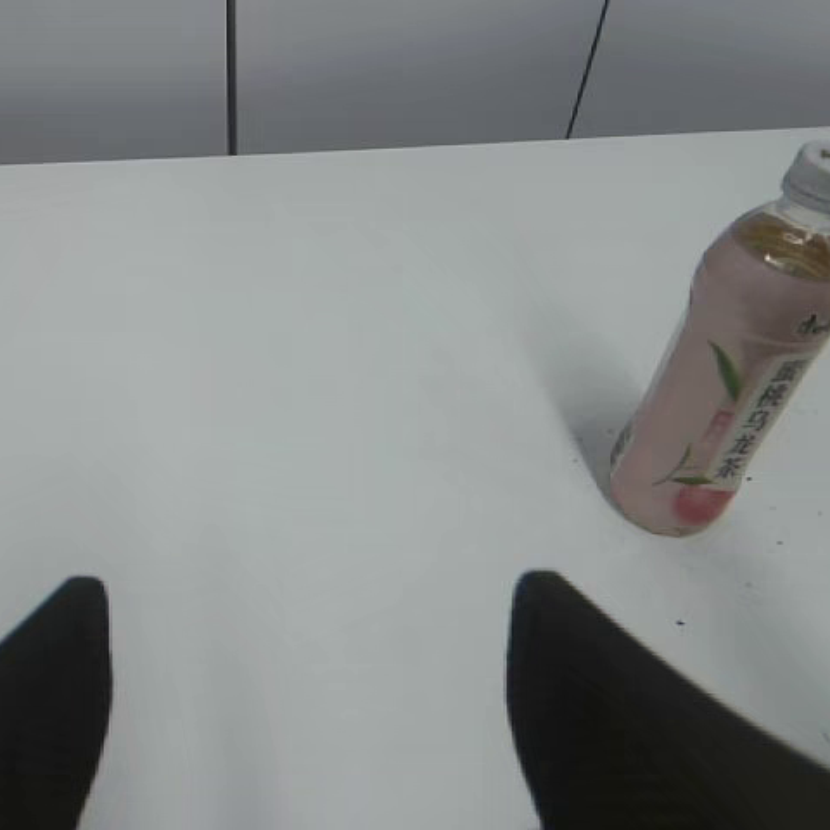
If the camera turned toward the bottle at 727,403 and badly overshot, from which edge of the view would the bottle at 727,403 leave, left or right?
Left.

If the wrist turned the camera away from the cap at 818,175, would it be turning left or right?
Left.

If someone said the camera shows the cap at 818,175 on the gripper's left, would you disagree or agree?
Disagree.

